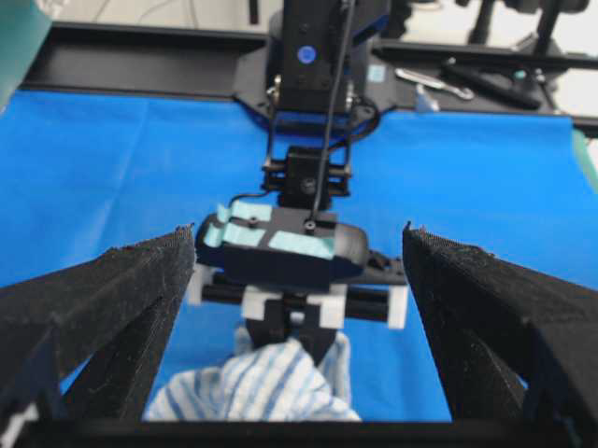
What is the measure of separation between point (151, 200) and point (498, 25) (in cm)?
69.7

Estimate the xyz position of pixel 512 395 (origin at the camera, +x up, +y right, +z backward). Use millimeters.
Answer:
(-37, 47, -125)

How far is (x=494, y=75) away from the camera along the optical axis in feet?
2.81

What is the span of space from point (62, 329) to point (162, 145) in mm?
609

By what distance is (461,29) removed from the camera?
0.98 m

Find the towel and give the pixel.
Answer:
[271, 387]

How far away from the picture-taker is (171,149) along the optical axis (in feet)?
2.22

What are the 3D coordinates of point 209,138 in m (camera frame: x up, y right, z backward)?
(0.095, -0.092, -0.695)

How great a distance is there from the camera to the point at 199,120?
72.1 cm

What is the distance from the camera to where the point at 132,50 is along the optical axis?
86.4cm

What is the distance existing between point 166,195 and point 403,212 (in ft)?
0.80

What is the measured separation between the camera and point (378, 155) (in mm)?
683

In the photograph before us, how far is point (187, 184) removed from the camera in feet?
2.08

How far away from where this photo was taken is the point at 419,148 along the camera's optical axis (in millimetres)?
696

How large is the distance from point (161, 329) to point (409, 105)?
67.2 cm

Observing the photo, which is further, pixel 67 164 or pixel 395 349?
pixel 67 164

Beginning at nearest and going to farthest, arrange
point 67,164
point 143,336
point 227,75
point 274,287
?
point 143,336
point 274,287
point 67,164
point 227,75

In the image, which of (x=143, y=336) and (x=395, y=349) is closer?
(x=143, y=336)
